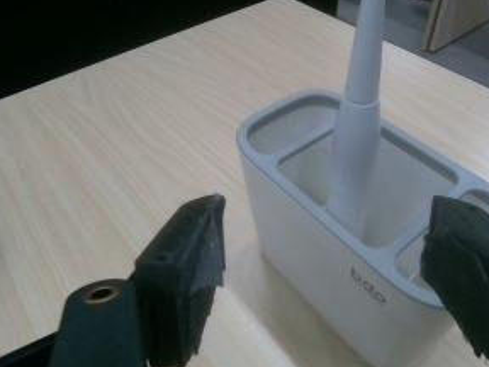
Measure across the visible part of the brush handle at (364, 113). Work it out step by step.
Physical size ≈ 1.8 cm
Opposite edges: (339, 110), (380, 116)
Apparent size = √((380 − 339)² + (116 − 110)²) = 41 px
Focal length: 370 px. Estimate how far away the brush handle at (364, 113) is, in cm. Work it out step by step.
Depth = focal length × physical size / apparent size = 370 × 1.8 / 41 = 16.2 cm
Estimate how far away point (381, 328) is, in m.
0.181
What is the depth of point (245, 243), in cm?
29.2
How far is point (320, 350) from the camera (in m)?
0.240
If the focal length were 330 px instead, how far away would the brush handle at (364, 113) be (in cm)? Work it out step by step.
Depth = focal length × physical size / apparent size = 330 × 1.8 / 41 = 14.5 cm
